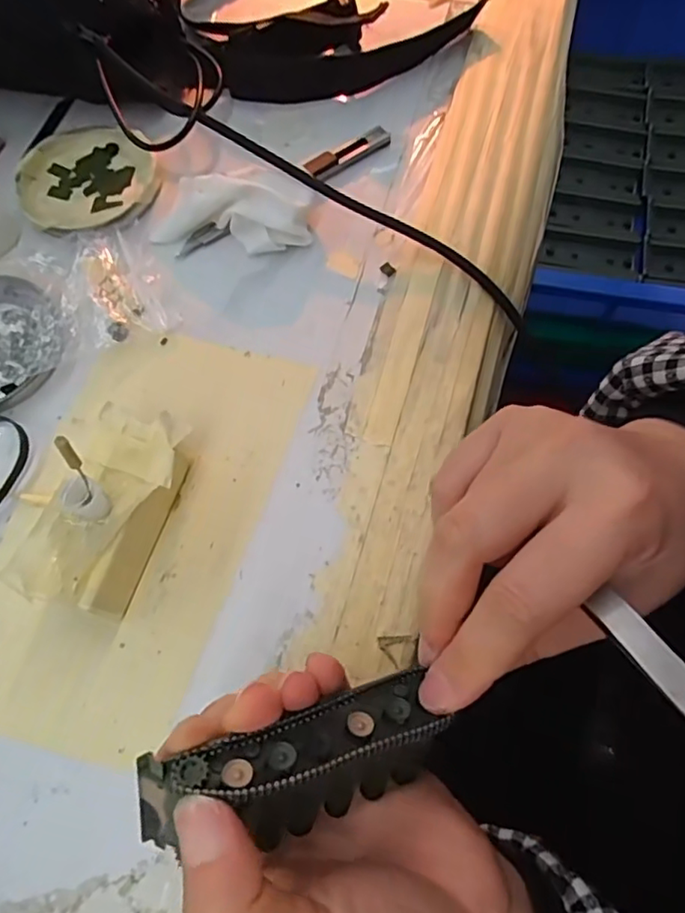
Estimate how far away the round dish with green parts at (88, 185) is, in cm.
33.7
